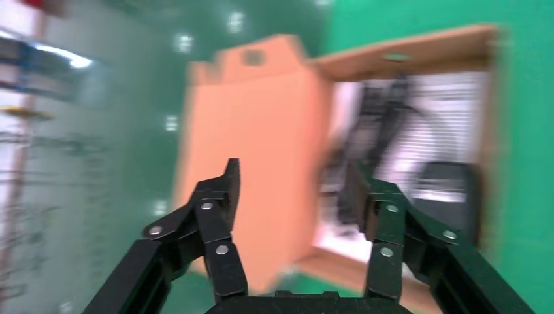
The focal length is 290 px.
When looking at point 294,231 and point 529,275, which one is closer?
point 529,275

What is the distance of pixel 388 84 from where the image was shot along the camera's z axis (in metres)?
0.315

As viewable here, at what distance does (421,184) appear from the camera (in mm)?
281

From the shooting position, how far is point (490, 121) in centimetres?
25.1

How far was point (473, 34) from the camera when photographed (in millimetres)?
237

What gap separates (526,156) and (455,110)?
0.223 ft

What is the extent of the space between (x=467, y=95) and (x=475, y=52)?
0.124ft

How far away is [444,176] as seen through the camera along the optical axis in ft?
0.875

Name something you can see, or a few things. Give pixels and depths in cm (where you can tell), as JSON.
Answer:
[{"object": "cable", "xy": [383, 125]}, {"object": "lid", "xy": [254, 130]}, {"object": "mouse", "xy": [447, 190], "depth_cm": 26.4}]

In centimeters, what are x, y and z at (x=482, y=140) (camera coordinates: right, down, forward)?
(18.5, -1.8, 25.5)

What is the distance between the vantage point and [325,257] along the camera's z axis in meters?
0.342

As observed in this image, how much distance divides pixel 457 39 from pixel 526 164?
120 mm

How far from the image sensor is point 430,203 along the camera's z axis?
273 millimetres

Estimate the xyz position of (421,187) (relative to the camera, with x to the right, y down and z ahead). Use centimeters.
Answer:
(14.2, 2.7, 28.0)

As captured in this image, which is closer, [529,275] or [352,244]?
[529,275]

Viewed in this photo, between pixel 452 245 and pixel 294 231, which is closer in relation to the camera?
pixel 452 245

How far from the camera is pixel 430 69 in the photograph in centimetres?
28.8

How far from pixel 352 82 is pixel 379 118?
64 mm
